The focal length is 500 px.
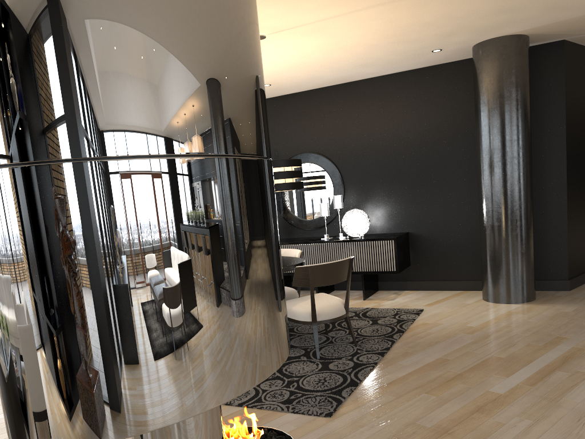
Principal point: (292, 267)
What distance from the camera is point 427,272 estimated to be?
6.45 metres

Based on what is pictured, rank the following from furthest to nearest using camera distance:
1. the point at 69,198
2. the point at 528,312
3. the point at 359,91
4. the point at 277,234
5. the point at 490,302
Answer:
1. the point at 359,91
2. the point at 490,302
3. the point at 528,312
4. the point at 277,234
5. the point at 69,198

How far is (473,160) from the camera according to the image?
235 inches

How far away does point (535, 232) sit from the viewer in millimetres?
5809

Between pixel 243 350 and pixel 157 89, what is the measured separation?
0.64 metres

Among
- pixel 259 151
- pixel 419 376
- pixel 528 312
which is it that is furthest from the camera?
pixel 528 312

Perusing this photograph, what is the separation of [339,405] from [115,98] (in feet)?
8.67

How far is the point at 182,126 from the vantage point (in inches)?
43.9

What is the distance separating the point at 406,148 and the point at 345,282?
75.9 inches

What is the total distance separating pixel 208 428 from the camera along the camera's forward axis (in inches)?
55.3

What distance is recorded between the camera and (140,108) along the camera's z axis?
105 cm

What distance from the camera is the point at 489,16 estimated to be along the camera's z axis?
4.36 m

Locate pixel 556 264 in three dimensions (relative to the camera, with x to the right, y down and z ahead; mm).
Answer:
(3017, -33, 5771)

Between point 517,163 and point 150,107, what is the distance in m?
4.94

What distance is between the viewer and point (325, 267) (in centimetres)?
410

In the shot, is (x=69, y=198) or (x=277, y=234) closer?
(x=69, y=198)

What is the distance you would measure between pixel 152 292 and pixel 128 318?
0.24ft

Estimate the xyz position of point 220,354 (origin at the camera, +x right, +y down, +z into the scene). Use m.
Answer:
(-0.17, 0.21, 1.21)

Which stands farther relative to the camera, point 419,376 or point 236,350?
point 419,376

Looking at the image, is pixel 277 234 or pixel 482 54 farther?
pixel 482 54

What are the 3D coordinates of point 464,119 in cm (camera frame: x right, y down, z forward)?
(202, -175, 595)

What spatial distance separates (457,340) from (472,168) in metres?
2.55

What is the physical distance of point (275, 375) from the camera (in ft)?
12.8
